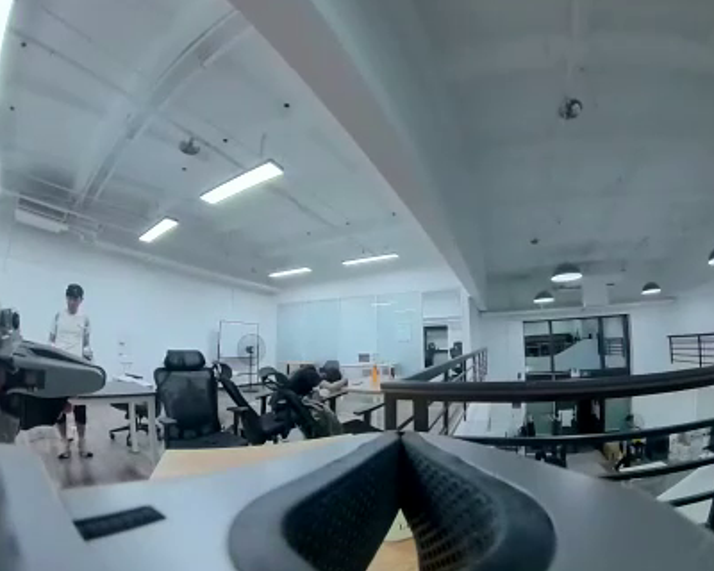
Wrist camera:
Work out how far the point at [407, 366] is from the camera's viewpoint. (Unit: meters) Leave out the unit.
=> 5.41
How far does the point at [498, 207] lie from the point of view of this shot, in meters? Leave out the unit.
=> 4.10
Can you measure the point at [498, 207] to the point at [536, 416], in meters? Leave out the unit.
=> 6.31
Please report the distance between the lens and the point at [254, 420]. (Unit: meters) Leave out the unit.
=> 2.17
